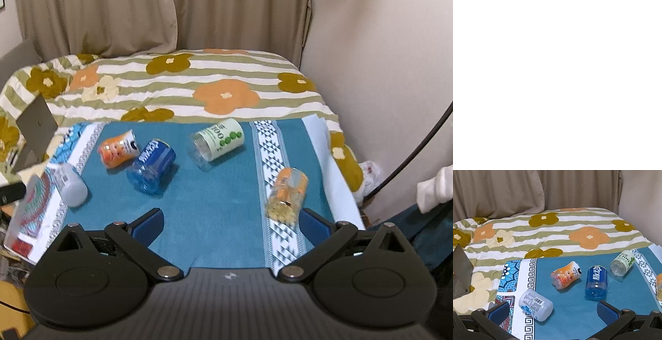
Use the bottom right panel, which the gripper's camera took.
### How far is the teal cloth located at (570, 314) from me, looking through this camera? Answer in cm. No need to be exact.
About 34cm.

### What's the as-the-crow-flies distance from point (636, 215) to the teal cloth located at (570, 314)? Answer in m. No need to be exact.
Somewhere around 1.23m.

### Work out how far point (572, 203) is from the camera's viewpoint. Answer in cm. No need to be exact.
Estimated at 148cm.

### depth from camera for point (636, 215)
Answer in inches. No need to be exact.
It's about 45in away.

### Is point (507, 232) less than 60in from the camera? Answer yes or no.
Yes

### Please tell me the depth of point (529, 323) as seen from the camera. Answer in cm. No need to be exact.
32cm or so.

